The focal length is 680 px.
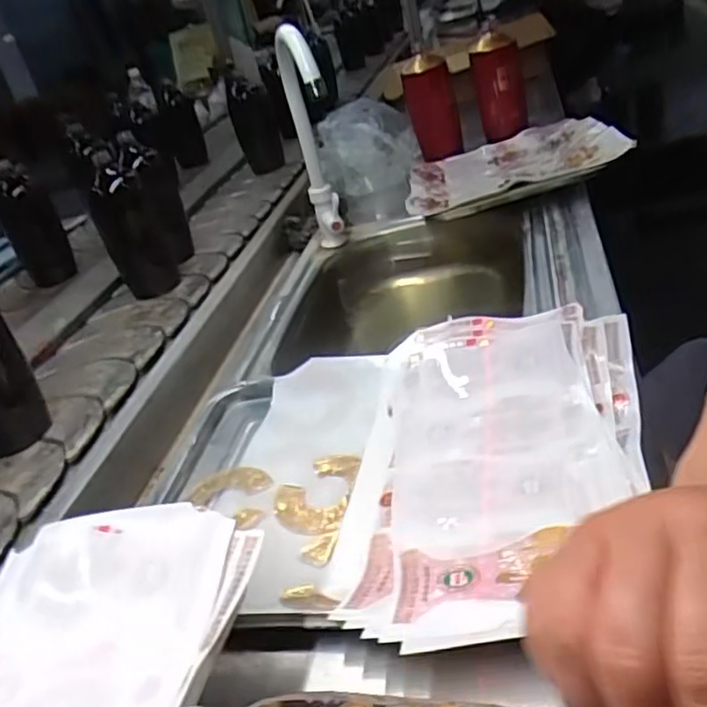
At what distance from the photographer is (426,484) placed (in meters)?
0.521

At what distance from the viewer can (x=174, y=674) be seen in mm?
370

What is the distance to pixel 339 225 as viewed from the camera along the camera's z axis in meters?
1.007

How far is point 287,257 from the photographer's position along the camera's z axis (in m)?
1.137

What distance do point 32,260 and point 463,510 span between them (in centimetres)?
96.0

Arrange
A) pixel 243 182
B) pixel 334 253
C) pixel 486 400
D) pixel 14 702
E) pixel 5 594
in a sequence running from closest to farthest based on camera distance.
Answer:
1. pixel 14 702
2. pixel 5 594
3. pixel 486 400
4. pixel 334 253
5. pixel 243 182

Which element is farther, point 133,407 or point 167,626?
point 133,407

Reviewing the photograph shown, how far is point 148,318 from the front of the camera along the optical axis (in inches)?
36.54

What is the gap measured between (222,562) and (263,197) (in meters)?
0.966

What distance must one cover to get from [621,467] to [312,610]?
22.6 centimetres

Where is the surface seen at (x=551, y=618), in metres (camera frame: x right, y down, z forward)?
(0.059, 0.080, 0.203)

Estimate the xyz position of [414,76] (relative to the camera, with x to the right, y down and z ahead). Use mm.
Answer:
(108, -488, 1193)

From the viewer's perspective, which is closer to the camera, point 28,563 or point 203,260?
point 28,563

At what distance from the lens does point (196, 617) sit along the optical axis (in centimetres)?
39.6

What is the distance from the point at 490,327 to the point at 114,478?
38.5 centimetres

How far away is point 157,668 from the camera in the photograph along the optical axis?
0.377 m

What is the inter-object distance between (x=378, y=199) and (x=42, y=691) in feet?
2.922

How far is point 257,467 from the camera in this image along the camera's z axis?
23.70 inches

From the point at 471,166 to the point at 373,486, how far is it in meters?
0.794

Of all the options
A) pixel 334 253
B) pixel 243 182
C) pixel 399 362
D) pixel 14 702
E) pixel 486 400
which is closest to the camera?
pixel 14 702

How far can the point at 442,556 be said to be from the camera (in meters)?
0.453

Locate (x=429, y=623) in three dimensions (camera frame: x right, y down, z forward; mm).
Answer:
(44, 157, 392)

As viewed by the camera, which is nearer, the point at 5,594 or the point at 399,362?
the point at 5,594
